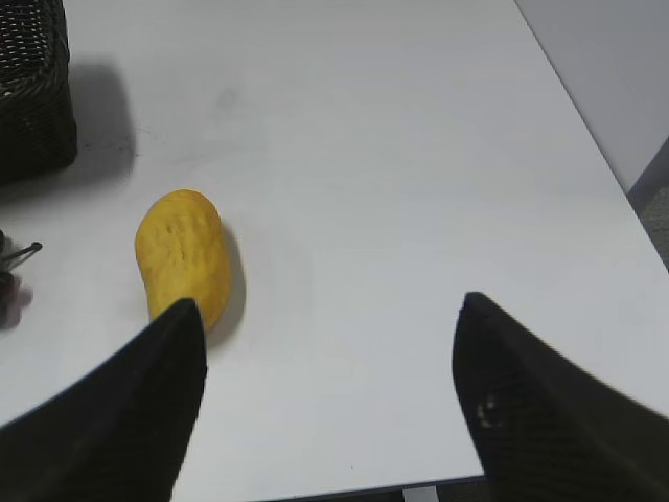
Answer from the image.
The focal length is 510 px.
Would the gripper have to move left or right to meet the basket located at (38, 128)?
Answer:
Left.
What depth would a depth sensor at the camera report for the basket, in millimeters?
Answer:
403 mm.
